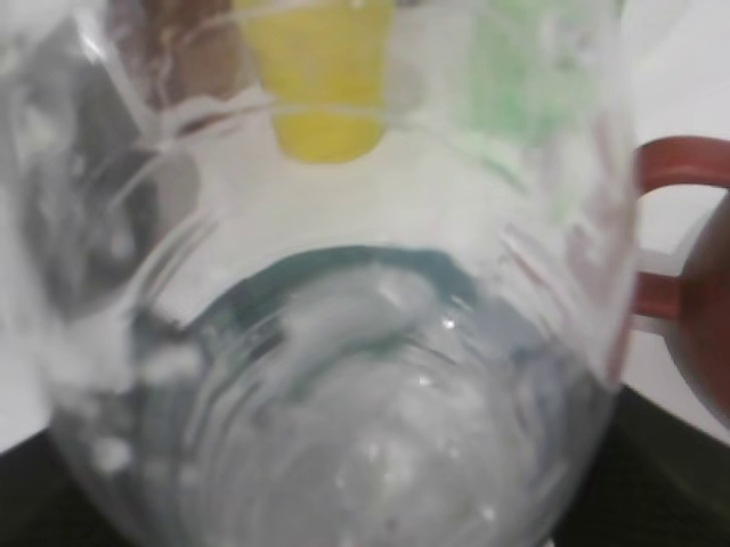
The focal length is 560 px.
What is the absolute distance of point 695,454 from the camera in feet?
0.237

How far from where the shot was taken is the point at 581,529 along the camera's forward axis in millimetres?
89

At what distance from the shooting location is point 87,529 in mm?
71

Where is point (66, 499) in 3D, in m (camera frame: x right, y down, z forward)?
(-0.036, 0.029, 0.067)

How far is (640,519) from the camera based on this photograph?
0.069m

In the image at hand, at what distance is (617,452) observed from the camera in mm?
77

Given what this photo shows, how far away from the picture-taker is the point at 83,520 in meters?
0.071

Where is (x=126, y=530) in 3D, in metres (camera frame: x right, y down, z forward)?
(-0.036, 0.041, 0.084)

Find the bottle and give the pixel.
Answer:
[342,377]

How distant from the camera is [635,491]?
7.0cm

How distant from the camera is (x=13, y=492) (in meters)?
0.066
